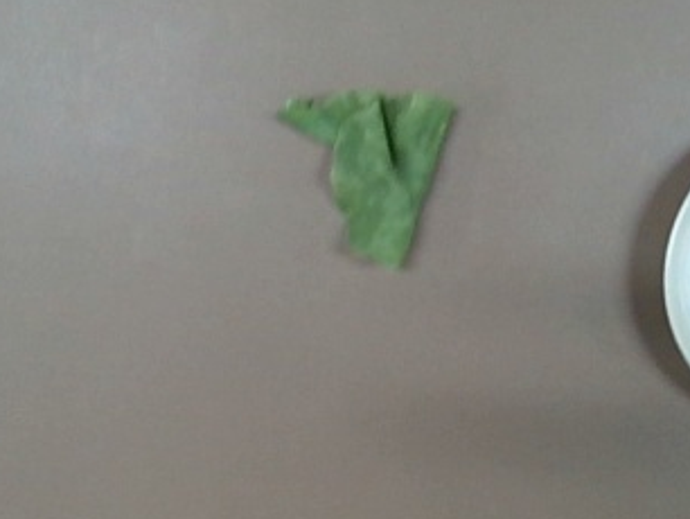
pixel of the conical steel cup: no conical steel cup visible
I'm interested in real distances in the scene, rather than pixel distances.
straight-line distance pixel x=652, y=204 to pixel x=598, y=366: 4.3 inches
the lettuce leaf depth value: 21.6 inches
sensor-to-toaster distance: can't see any toaster
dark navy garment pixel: not in this picture
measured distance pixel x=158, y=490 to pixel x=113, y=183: 8.1 inches
